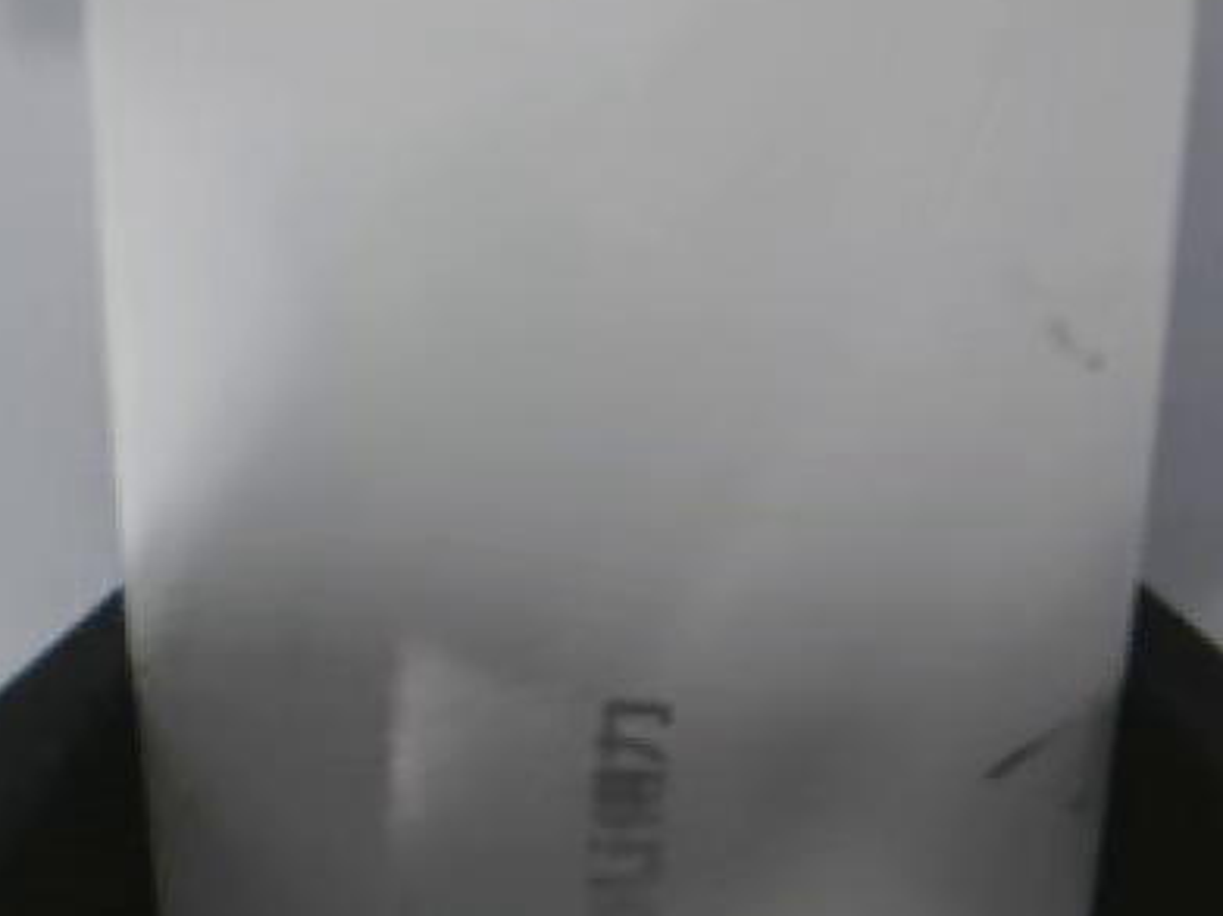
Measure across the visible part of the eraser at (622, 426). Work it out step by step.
Real span ≈ 6.0 cm
Edges: (114, 426), (1155, 426)
Apparent span = 1155 - 114 = 1041 px
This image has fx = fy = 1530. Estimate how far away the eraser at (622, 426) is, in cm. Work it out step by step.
Depth = focal length · real span / apparent span = 1530 · 6.0 / 1041 = 8.8 cm
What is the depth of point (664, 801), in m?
0.092
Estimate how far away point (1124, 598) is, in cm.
9.0
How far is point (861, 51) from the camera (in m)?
0.084
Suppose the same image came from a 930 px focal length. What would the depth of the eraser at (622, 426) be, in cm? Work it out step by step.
Depth = focal length · real span / apparent span = 930 · 6.0 / 1041 = 5.4 cm
